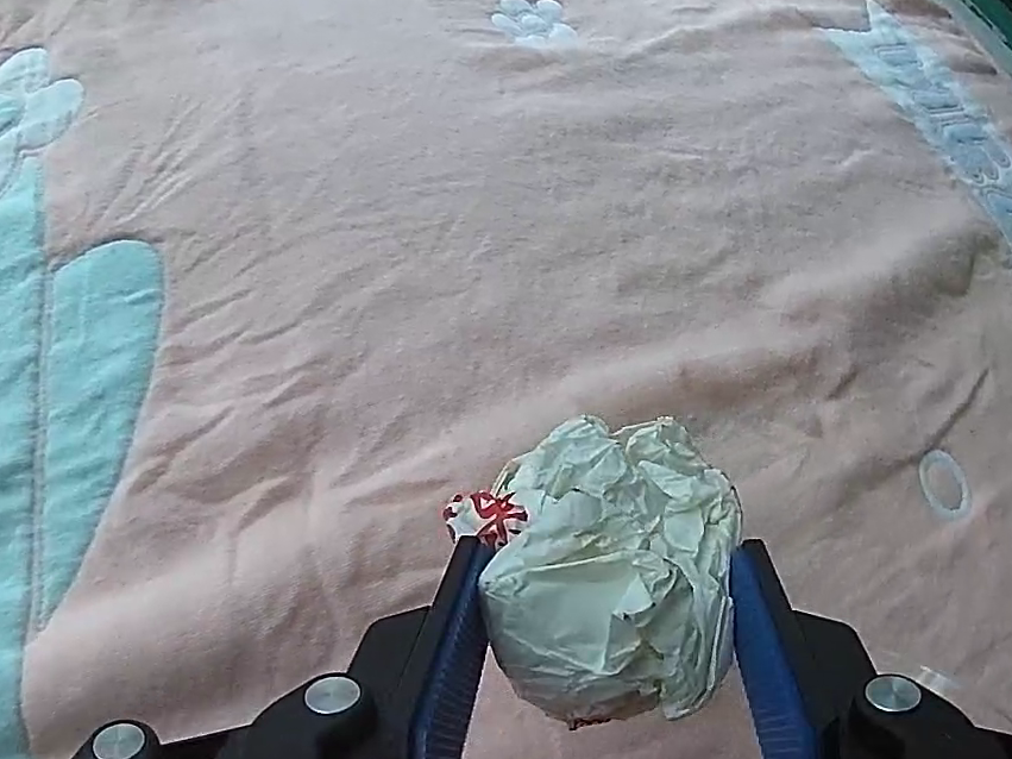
the crumpled white paper ball breadth ... 38 mm
the pink blanket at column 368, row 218 range from camera ... 238 mm
the crumpled white paper ball range from camera ... 108 mm
